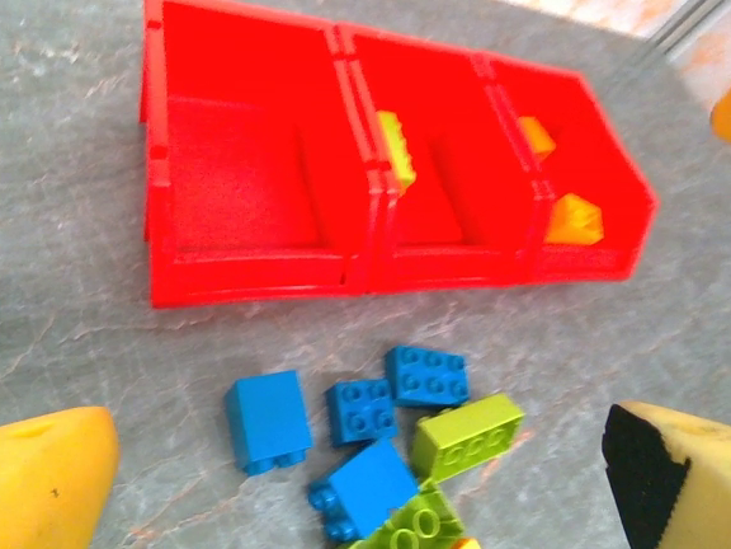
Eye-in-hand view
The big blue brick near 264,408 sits 0.241 metres from the camera.
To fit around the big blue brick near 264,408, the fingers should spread 0.039 metres.
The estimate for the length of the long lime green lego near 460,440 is 0.070 metres.
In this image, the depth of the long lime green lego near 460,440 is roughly 0.266 metres.
